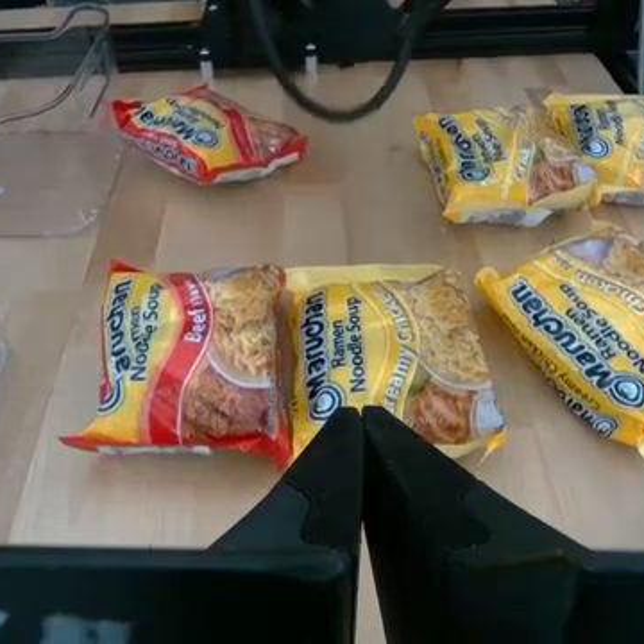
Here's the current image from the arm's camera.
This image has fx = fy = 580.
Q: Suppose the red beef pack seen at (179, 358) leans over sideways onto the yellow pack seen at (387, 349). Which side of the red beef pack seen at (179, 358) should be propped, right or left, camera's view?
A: Right.
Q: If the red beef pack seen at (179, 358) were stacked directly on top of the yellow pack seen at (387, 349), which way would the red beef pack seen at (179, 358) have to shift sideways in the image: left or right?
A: Right.
